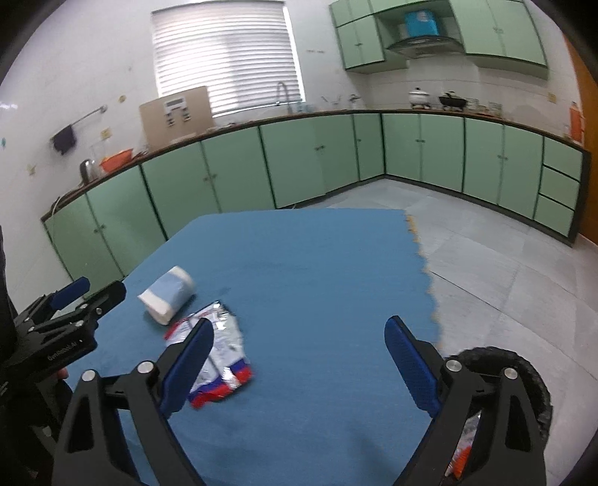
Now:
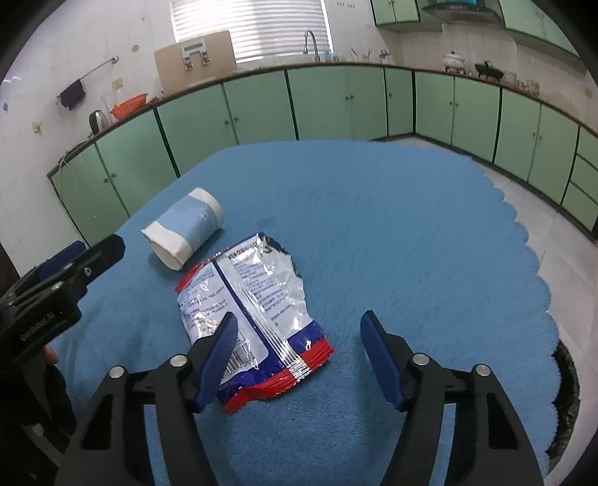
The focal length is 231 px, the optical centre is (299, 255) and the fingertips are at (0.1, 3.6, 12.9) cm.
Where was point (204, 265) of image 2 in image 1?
[182, 322]
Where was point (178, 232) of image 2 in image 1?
[164, 299]
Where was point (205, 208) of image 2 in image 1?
[181, 282]
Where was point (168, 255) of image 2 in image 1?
[158, 314]
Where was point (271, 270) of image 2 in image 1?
[223, 325]
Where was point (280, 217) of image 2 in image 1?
[234, 286]
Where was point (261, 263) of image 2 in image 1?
[217, 321]
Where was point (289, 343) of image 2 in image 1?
[230, 368]
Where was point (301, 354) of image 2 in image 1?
[236, 375]
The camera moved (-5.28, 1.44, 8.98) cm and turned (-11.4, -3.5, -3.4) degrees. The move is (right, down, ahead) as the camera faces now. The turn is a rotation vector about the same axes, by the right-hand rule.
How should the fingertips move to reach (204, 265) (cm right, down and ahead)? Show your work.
In image 1: (182, 322)
Lens distortion: too large to triangulate
Estimated depth: about 16.3 cm
Right of the camera: about -7.1 cm
Down from the camera: about 0.7 cm
From the fingertips = (right, down, depth) - fingertips = (-7.1, 0.7, 16.3) - (0.1, 3.6, 12.9) = (-7.2, -2.9, 3.4) cm
Between the fingers? no
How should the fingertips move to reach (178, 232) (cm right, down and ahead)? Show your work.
In image 1: (164, 299)
Lens distortion: too large to triangulate
Estimated depth: about 18.5 cm
Right of the camera: about -10.7 cm
Down from the camera: about -2.1 cm
From the fingertips = (right, down, depth) - fingertips = (-10.7, -2.1, 18.5) - (0.1, 3.6, 12.9) = (-10.8, -5.7, 5.6) cm
Between the fingers? no
